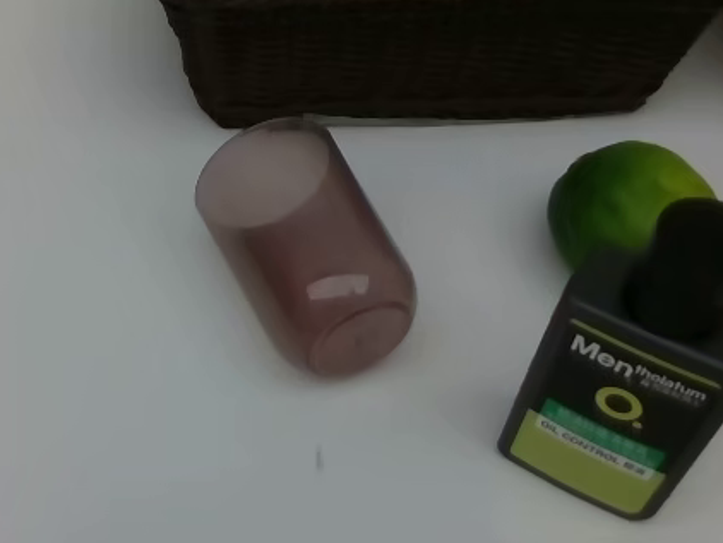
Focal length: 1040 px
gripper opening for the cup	5.5 cm
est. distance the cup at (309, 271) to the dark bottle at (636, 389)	12.6 cm
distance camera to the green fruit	44.2 cm
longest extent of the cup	11.3 cm
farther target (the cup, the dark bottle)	the cup
